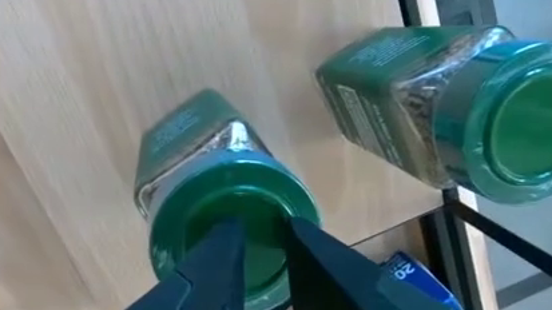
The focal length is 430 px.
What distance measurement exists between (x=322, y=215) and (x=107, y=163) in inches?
4.33

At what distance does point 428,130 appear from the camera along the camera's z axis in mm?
124

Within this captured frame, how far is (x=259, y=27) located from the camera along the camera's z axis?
0.627 feet

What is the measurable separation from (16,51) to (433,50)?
15.9cm

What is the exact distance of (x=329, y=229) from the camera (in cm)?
23.0

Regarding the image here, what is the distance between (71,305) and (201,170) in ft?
0.686

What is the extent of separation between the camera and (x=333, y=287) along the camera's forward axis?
0.073 meters

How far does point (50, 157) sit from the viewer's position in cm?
18.4

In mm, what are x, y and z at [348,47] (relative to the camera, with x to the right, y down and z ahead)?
(31, -48, 198)

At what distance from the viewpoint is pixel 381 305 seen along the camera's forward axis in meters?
0.065

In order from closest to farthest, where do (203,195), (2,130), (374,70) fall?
(203,195)
(374,70)
(2,130)

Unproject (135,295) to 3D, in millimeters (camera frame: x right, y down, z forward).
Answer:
(-72, 73, 215)

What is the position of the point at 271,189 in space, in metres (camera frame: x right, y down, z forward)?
(-0.001, 0.008, 0.105)

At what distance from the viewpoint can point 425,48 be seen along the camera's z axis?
0.459 ft

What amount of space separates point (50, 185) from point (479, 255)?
26.3cm

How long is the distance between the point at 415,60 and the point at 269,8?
77 mm

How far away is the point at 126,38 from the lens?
0.585 ft

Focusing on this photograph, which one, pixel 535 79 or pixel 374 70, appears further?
pixel 374 70

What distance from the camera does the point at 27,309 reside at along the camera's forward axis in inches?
9.77

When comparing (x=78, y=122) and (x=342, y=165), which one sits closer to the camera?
(x=78, y=122)

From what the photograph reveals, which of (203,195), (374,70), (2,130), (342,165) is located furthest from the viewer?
(342,165)

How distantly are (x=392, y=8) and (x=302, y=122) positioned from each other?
2.53 inches

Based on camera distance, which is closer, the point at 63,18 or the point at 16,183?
the point at 63,18
